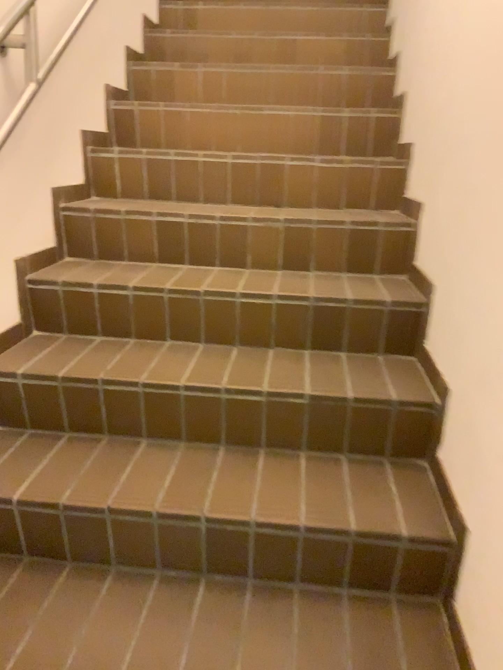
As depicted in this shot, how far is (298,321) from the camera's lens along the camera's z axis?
5.26ft

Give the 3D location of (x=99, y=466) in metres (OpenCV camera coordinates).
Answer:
(-0.37, 0.34, 1.37)

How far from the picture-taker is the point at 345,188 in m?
2.05

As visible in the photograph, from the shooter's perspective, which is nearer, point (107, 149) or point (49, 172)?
point (49, 172)

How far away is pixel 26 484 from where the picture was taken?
51.2 inches

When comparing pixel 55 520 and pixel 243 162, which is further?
pixel 243 162

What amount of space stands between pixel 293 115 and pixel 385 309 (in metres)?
1.13

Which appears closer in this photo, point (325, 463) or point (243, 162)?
point (325, 463)

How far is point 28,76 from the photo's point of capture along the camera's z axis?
5.12ft

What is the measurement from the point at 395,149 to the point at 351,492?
144cm

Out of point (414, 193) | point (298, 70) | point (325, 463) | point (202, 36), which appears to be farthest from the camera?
point (202, 36)

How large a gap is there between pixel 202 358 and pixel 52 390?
1.32 ft

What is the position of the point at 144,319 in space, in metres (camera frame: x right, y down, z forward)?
(-0.31, -0.02, 1.66)

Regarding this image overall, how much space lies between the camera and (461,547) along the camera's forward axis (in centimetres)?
114

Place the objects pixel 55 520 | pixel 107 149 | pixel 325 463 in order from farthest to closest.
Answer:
pixel 107 149
pixel 325 463
pixel 55 520

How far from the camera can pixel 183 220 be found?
6.09 feet

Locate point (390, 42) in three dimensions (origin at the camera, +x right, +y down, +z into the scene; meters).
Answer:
(0.64, -1.31, 2.57)

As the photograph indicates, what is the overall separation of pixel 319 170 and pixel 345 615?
57.3 inches

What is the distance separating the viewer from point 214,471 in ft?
4.49

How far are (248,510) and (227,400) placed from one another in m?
0.28

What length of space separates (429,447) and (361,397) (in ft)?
0.73

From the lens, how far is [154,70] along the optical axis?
8.28 ft

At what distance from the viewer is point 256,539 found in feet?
3.95
